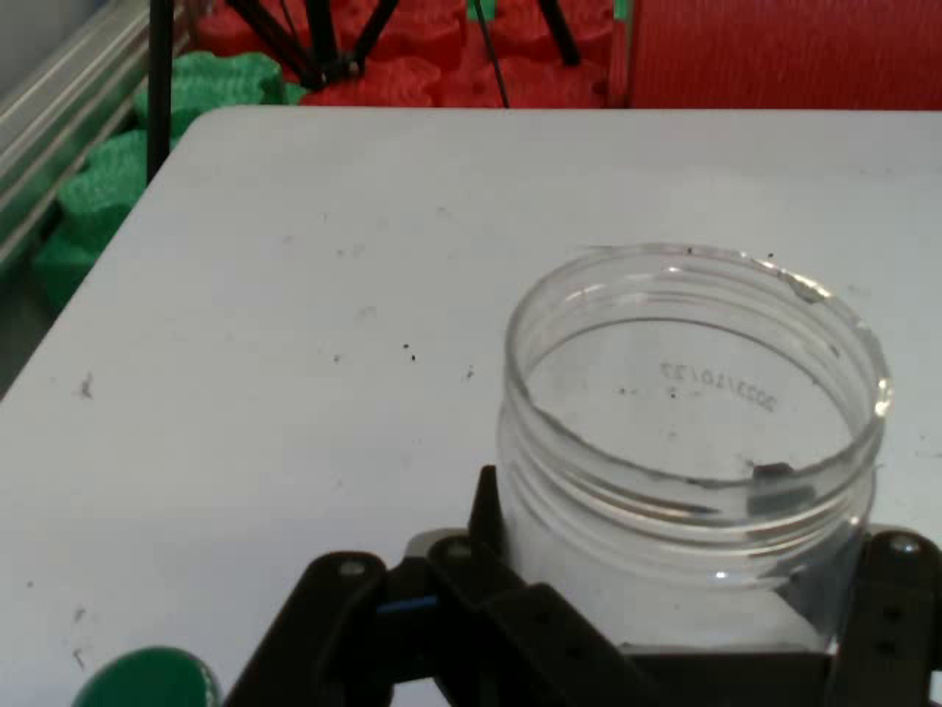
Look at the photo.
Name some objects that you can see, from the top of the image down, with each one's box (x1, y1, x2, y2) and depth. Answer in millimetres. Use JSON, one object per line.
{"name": "red foam block", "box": [631, 0, 942, 109], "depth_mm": 666}
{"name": "black tripod", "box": [147, 0, 580, 181], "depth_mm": 802}
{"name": "red foam block", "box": [490, 0, 614, 65], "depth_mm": 895}
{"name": "red foam block", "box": [336, 0, 465, 71], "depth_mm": 898}
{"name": "red foam block", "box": [196, 0, 350, 56], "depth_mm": 916}
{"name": "red foam block", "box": [606, 21, 630, 108], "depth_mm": 834}
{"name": "green foam block", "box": [134, 52, 287, 137], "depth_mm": 831}
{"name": "red foam block", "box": [300, 57, 442, 108], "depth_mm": 813}
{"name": "red foam block", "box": [439, 57, 606, 109], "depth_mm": 804}
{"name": "green foam block", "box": [286, 82, 309, 106], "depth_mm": 855}
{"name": "green foam block", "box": [57, 130, 147, 252], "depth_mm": 694}
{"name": "green foam block", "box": [32, 225, 99, 312], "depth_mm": 709}

